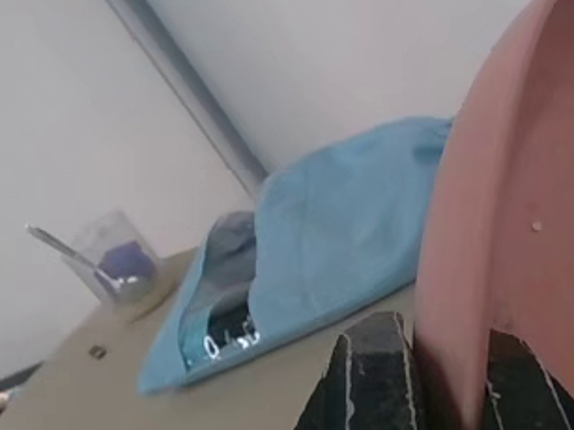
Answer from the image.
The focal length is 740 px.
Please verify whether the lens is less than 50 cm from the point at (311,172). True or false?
False.
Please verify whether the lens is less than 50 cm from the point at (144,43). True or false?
False.
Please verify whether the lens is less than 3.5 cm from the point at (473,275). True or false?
False.
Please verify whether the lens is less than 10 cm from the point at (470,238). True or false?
True.
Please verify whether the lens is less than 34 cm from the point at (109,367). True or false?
False.
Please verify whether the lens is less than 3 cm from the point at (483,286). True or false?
False.
